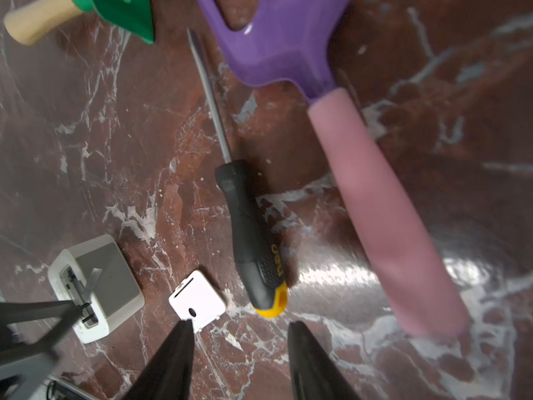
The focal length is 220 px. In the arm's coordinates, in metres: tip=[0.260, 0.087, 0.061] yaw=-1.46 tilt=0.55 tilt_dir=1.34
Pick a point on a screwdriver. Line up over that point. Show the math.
Screwdriver: pixel (256, 250)
Where the gripper would land: (271, 284)
Error right in the image ≈ -0.009 m
Error up in the image ≈ 0.016 m
Image right, in the arm's axes = (cos(yaw), sin(yaw)) = (cos(-1.46), sin(-1.46)) = (0.111, -0.994)
Image up, in the arm's axes = (-sin(yaw), cos(yaw)) = (0.994, 0.111)
Move = error right × image right + error up × image up = -0.009 × (0.111, -0.994) + 0.016 × (0.994, 0.111) = (0.015, 0.011) m
Target = tip + move = (0.260, 0.087) + (0.015, 0.011) = (0.275, 0.098) m
Length of the move = √(0.015² + 0.011²) = 0.019 m
Lined up already (within 0.02 m)? 0.019 < 0.02, so yes
